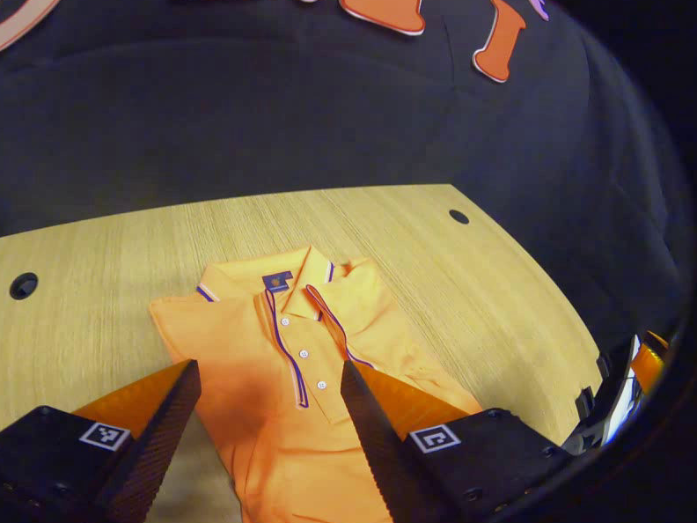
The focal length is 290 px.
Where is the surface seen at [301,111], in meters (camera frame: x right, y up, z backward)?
(-0.057, 0.261, -0.373)

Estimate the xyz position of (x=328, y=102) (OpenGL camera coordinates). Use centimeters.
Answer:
(-1.4, 28.1, -37.9)

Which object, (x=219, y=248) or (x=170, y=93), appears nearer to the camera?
(x=170, y=93)

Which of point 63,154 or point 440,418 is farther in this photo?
point 63,154

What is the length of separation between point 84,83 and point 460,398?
0.64m

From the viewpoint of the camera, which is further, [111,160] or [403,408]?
[111,160]

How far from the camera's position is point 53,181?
0.22m

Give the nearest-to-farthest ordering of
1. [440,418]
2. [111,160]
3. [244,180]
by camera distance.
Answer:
[440,418]
[111,160]
[244,180]

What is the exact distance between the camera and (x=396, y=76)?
365mm

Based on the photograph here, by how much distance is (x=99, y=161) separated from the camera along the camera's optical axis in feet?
0.82

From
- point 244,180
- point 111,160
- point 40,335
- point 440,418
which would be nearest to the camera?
point 440,418

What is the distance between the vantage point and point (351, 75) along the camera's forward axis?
352 millimetres

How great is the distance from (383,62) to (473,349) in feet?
1.63

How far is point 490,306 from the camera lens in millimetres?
425

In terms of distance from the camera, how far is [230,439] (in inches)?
7.75

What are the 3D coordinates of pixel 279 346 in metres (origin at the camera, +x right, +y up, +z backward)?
(-0.070, -0.105, -0.284)

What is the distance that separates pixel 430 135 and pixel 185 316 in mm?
564

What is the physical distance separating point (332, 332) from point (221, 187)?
319mm

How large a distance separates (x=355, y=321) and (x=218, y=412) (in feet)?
0.62

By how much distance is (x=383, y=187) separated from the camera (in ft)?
1.97

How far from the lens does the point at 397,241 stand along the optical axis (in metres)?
0.47

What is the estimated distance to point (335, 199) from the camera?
0.53 m

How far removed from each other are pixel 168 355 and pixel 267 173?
14.01 inches
